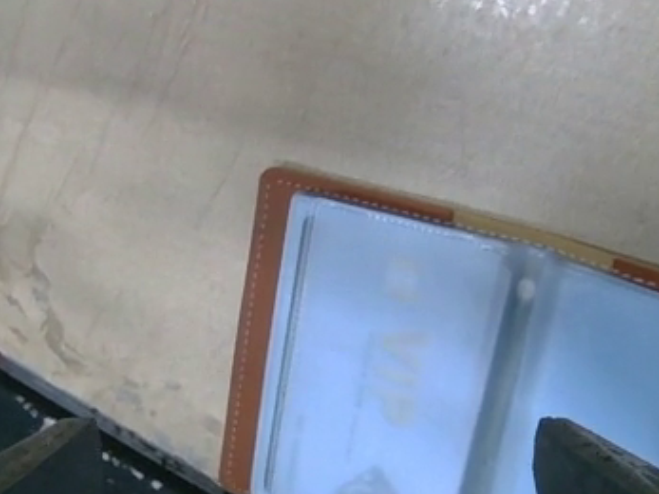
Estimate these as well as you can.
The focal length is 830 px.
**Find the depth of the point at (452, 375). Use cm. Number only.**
20.9

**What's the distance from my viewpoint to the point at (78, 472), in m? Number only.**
0.134

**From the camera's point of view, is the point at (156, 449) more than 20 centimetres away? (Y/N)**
Y

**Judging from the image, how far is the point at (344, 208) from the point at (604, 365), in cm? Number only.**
7.7

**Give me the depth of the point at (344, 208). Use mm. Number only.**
219

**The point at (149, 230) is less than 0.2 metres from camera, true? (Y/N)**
N

